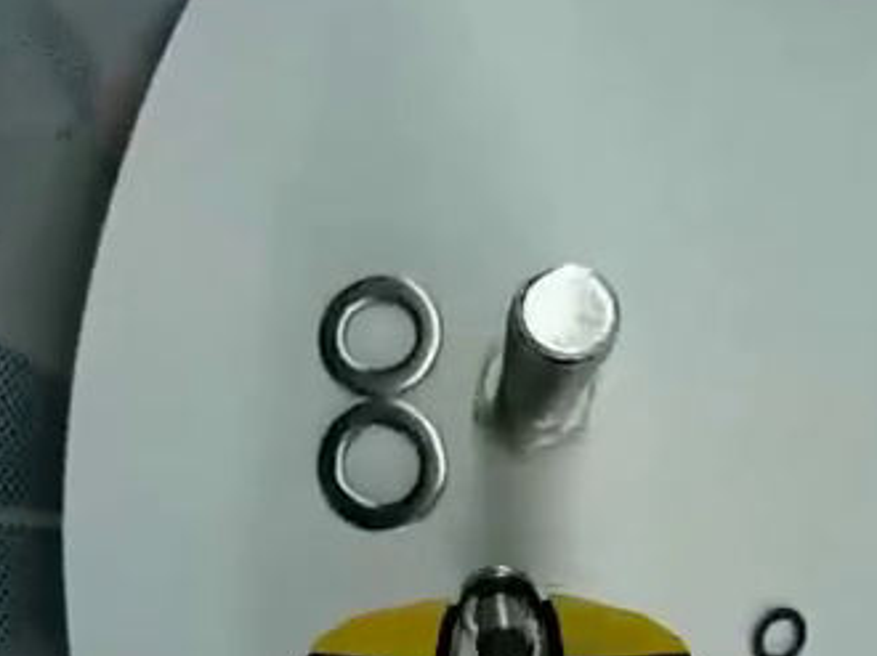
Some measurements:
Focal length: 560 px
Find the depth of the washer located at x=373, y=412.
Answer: 15.7 cm.
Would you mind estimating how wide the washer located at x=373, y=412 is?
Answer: My estimate is 3.6 cm.
